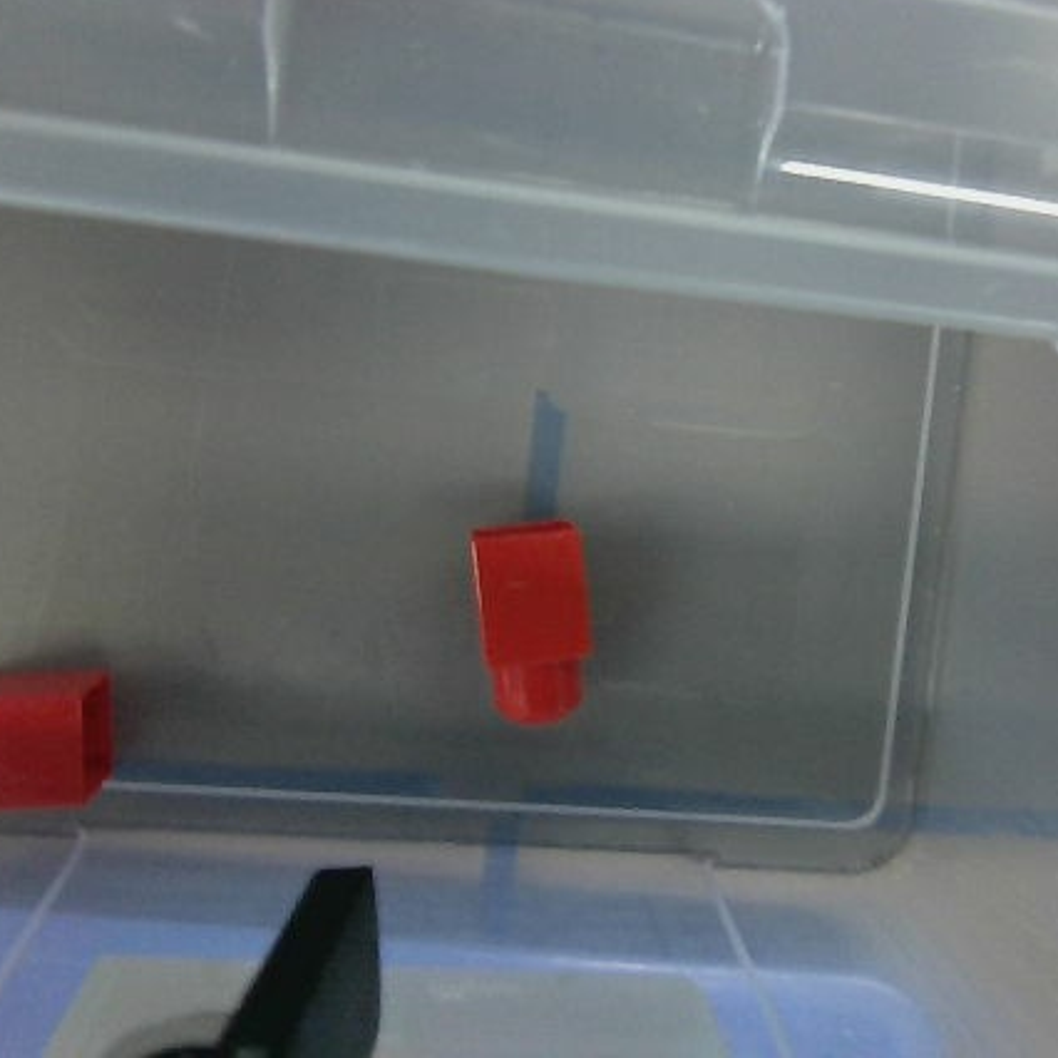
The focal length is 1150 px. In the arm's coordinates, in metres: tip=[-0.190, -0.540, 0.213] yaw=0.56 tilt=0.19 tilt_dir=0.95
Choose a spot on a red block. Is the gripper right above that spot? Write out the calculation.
Red block: pixel (530, 579)
Spot straight below the gripper: (586, 646)
Offset right in the picture ≈ -0.015 m
Offset up in the picture ≈ 0.019 m
Picture right, in the arm's axes = (cos(yaw), sin(yaw)) = (cos(0.56), sin(0.56)) = (0.847, 0.531)
Picture up, in the arm's axes = (-sin(yaw), cos(yaw)) = (-0.531, 0.847)
Move = offset right × picture right + offset up × picture up = -0.015 × (0.847, 0.531) + 0.019 × (-0.531, 0.847) = (-0.023, 0.008) m
Target = tip + move = (-0.190, -0.540) + (-0.023, 0.008) = (-0.213, -0.532) m
Distance to move = √((-0.023)² + 0.008²) = 0.024 m
Lined up (within 0.02 m)? 0.024 ≥ 0.02, so no
